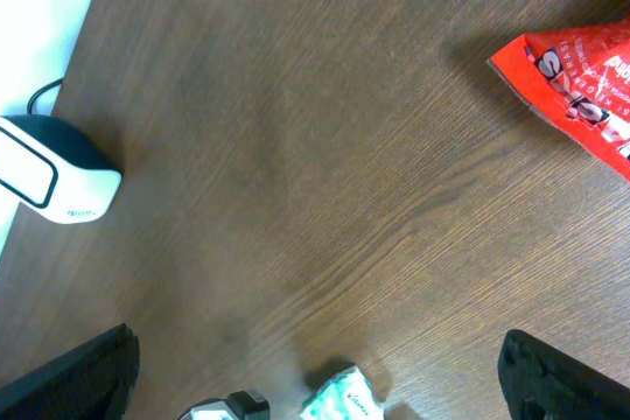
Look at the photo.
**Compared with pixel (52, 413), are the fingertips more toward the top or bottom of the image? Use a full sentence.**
The fingertips are nearer the top of the image than pixel (52, 413).

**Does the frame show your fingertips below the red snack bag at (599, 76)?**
Yes.

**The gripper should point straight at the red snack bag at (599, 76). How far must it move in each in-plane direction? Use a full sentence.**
Pointing the fingers straight at the red snack bag at (599, 76) calls for a shift of 15.5 cm right and 5.2 cm up.

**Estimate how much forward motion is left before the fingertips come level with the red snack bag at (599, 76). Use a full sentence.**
Looking down the gripper's axis, the fingertips are behind the red snack bag at (599, 76) by 14.9 cm.

